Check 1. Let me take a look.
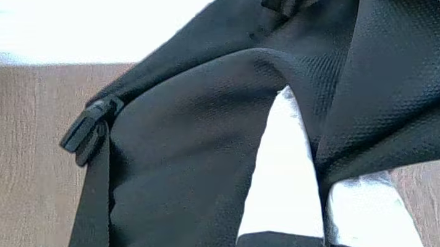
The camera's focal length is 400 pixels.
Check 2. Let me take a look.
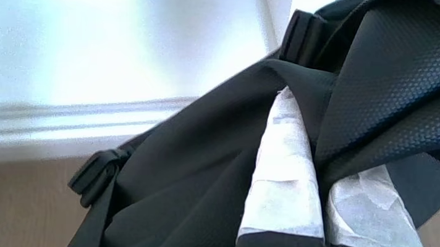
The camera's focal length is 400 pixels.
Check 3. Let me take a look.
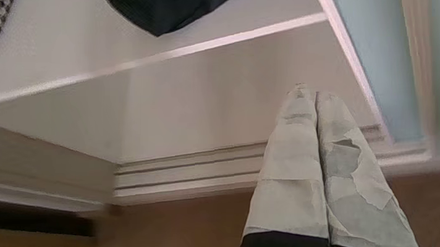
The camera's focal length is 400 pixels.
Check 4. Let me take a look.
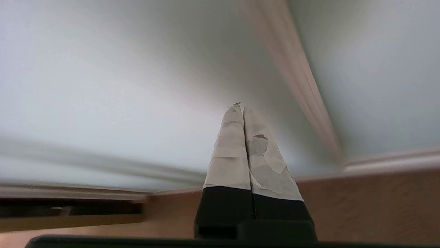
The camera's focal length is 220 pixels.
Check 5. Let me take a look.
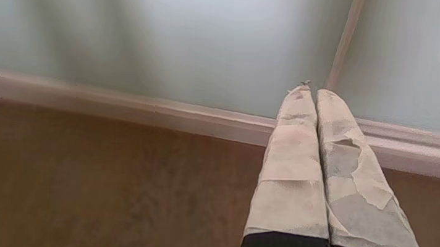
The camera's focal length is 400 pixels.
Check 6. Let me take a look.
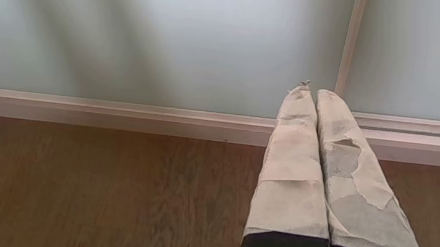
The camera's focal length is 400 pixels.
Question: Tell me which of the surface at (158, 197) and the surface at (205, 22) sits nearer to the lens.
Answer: The surface at (205, 22)

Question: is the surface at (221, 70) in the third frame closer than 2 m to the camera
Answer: Yep

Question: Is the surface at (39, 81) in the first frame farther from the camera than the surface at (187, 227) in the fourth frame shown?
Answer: Nope

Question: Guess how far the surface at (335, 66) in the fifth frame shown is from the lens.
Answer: 0.625 m

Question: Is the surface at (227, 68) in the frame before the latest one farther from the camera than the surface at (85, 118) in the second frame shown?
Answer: Nope

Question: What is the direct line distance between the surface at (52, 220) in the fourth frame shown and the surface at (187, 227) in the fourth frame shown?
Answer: 0.516 m

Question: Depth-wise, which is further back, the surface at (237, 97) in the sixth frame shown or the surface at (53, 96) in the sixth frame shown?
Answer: The surface at (53, 96) in the sixth frame shown

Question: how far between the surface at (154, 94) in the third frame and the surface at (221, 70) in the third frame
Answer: 0.216 m

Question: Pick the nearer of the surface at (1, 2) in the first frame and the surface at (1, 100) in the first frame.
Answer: The surface at (1, 2) in the first frame

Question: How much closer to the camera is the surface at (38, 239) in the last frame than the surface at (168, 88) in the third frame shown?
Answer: 0.356 m

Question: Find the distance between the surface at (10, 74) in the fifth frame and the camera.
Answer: 0.896 m

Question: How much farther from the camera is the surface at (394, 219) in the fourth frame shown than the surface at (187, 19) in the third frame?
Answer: 0.136 m

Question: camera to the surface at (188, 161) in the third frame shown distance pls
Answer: 1.059 m

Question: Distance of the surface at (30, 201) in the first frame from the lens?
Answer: 0.762 m

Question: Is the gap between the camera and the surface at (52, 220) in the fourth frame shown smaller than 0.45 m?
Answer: Nope

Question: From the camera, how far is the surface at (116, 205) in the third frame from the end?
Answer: 1.057 m

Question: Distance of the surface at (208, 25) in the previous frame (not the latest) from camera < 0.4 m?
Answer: Nope

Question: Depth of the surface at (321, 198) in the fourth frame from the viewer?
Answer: 0.764 m

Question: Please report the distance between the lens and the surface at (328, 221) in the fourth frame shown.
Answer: 0.733 m

